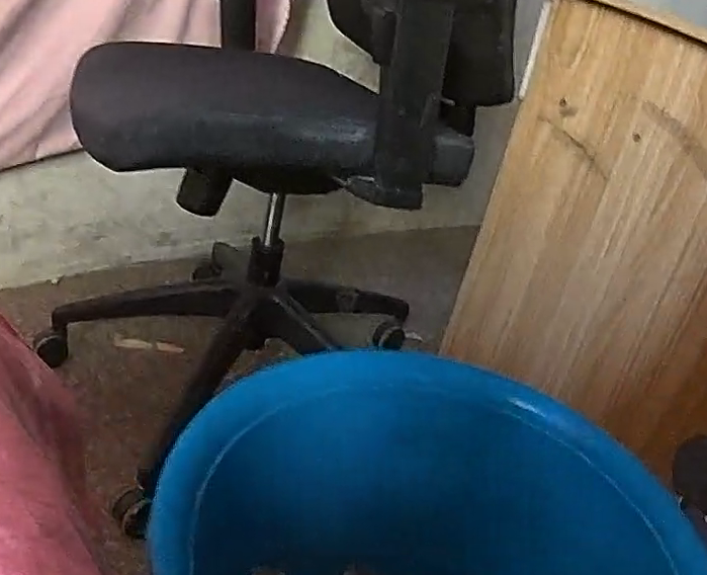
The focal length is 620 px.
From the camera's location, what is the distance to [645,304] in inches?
22.86

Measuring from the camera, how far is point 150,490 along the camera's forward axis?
2.407ft

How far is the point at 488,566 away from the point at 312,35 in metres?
1.08

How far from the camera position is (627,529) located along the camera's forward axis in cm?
29.6

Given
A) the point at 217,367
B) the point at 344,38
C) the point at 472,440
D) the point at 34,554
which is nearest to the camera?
the point at 34,554

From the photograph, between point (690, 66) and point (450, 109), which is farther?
point (450, 109)

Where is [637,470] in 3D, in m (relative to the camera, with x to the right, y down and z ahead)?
(0.160, 0.094, 0.309)

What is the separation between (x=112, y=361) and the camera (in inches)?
38.63

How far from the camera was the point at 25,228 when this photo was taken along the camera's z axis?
108.2cm

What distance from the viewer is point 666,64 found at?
524mm

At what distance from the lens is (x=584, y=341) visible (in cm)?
64.4

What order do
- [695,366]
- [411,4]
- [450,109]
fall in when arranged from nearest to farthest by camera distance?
[411,4]
[695,366]
[450,109]

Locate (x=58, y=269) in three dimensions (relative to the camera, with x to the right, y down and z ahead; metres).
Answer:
(-0.594, -0.058, 1.166)

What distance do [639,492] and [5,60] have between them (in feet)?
3.41

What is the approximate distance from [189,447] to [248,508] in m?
0.06

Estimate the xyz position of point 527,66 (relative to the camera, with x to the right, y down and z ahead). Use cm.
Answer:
(19.6, -25.8, 65.8)

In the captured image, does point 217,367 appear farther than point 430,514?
Yes

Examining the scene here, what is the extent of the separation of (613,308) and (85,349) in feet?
2.71

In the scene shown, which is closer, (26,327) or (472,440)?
(472,440)

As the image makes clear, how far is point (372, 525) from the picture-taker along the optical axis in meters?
0.37

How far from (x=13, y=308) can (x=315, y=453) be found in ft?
3.16

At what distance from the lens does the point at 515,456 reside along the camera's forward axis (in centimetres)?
34.5

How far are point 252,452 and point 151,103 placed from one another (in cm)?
41.4
